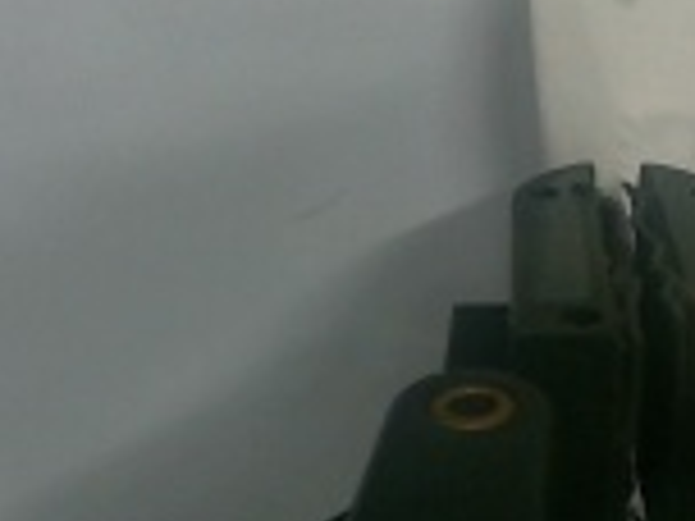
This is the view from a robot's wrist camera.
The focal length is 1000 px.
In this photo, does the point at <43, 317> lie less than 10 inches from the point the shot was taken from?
yep

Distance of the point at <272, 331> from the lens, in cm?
approx. 10.8 centimeters

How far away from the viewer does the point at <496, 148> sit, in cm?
approx. 11.5 centimeters

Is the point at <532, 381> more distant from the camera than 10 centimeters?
nope

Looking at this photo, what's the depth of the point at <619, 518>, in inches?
approx. 2.9 inches

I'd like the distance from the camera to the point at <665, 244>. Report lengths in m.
approx. 0.085 meters

